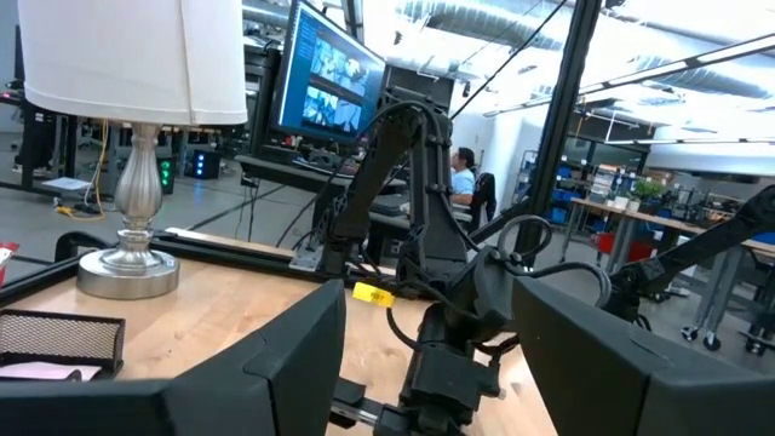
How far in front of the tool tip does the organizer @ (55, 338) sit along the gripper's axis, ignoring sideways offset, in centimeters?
~21.0cm

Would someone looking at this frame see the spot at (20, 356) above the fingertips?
no

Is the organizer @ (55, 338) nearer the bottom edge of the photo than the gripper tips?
yes

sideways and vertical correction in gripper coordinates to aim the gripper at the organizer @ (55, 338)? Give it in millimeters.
left 328mm; down 173mm

